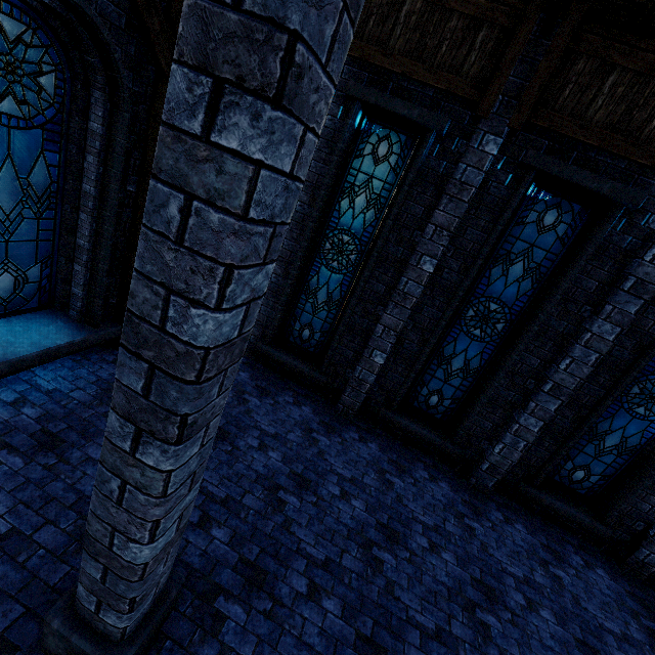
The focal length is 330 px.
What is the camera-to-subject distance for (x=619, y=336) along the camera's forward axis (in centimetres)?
511

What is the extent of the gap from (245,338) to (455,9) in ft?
19.0

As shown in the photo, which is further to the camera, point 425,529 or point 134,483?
point 425,529

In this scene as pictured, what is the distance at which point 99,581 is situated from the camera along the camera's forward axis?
2.23 metres

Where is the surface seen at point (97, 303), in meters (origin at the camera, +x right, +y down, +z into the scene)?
(-3.63, -0.38, 5.18)

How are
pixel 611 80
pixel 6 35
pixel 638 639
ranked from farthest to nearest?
pixel 638 639, pixel 611 80, pixel 6 35

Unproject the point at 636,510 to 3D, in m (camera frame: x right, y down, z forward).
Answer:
(5.63, 3.34, 5.98)

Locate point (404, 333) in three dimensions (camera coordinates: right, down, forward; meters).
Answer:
(1.49, 0.11, 6.32)

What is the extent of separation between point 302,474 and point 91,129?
5.62 metres

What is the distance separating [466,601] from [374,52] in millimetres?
7964

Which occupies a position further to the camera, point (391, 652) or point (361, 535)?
point (361, 535)

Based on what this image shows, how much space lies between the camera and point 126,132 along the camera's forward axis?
429cm

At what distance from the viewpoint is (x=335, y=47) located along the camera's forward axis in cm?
126

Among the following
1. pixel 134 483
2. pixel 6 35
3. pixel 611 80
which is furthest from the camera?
pixel 611 80

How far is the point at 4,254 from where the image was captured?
4.28 m

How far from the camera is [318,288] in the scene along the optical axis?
6824mm

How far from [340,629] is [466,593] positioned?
2.03m

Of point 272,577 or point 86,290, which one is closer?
point 272,577

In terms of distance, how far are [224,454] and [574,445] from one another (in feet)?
20.9

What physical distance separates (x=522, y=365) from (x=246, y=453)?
4990 millimetres

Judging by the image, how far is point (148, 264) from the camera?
1424 millimetres

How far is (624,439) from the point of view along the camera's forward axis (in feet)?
19.5

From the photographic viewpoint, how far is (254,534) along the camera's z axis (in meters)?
4.06
